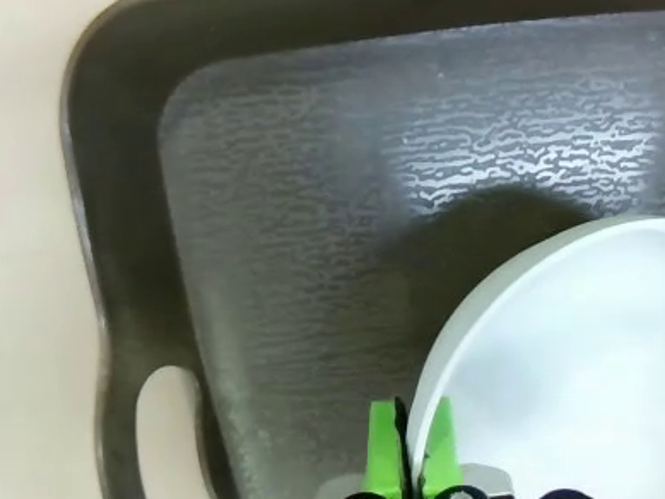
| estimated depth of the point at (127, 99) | 158mm |
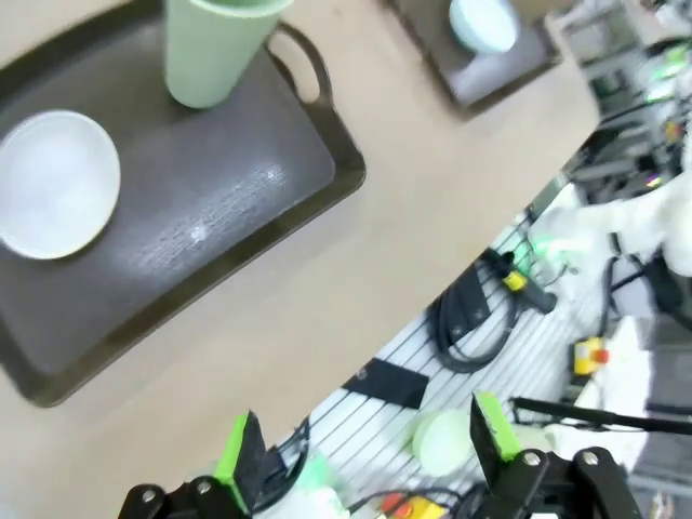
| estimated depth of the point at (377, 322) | 454mm |
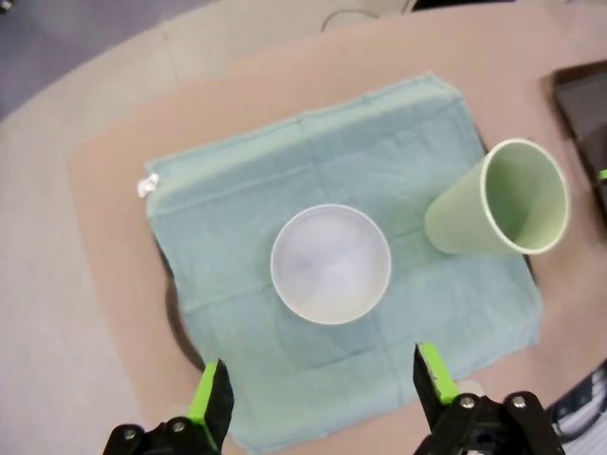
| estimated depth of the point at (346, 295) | 353mm |
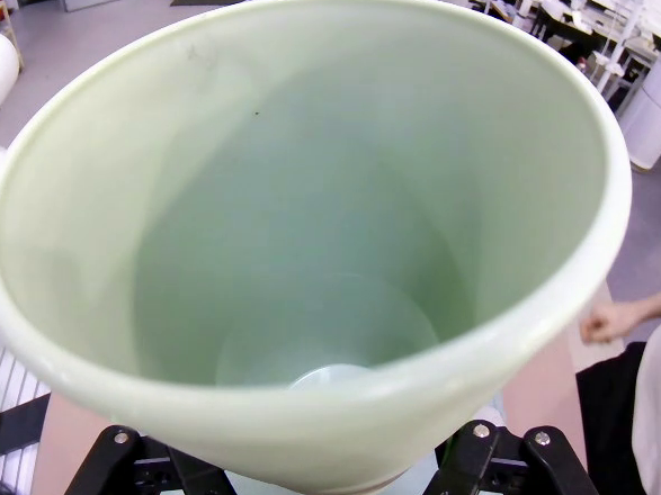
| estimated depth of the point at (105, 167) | 96mm |
